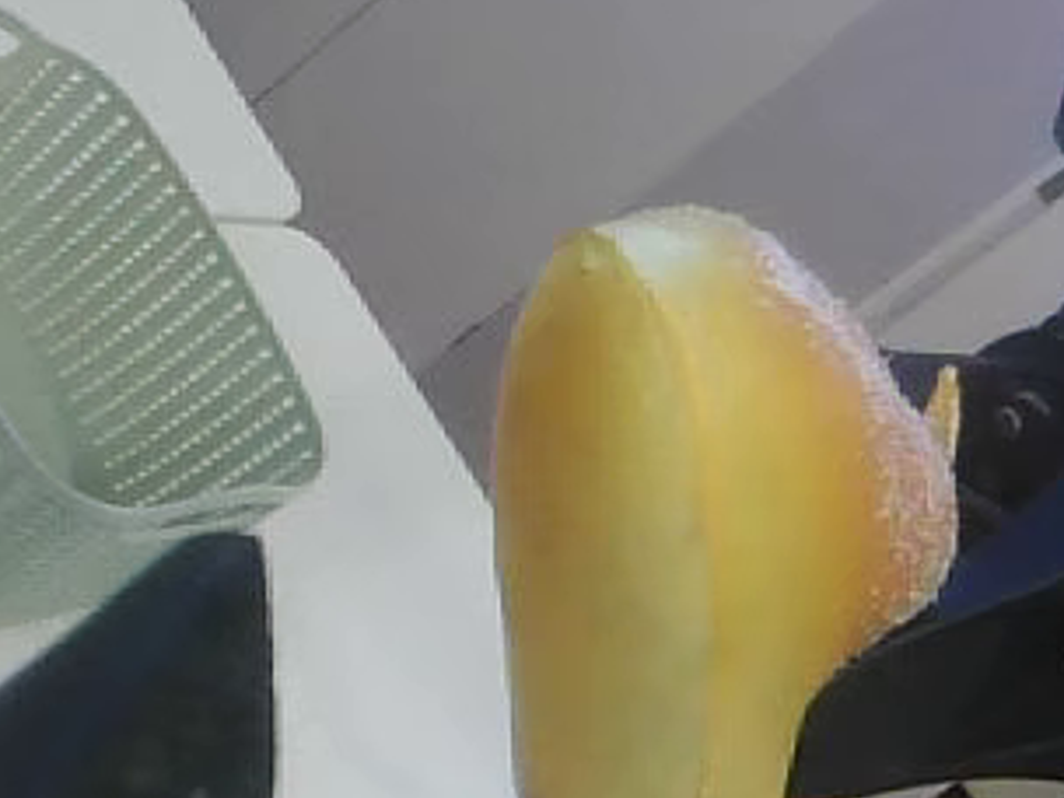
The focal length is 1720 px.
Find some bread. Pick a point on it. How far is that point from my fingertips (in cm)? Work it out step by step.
Where the fingertips would meet: at (756, 651), depth ≈ 12.0 cm
Bread: at (726, 498), depth ≈ 25.2 cm
Forward = object depth - fingertip depth = 25.2 - 12.0 = 13.2 cm
Right of the fingertips ≈ -0.2 cm
Down from the fingertips ≈ 1.2 cm
Distance = √(forward² + right² + down²) = √(13.2² + (-0.2)² + 1.2²) = 13.3 cm
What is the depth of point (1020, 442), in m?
0.35
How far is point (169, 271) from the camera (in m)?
0.67
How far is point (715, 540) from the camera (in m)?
0.25
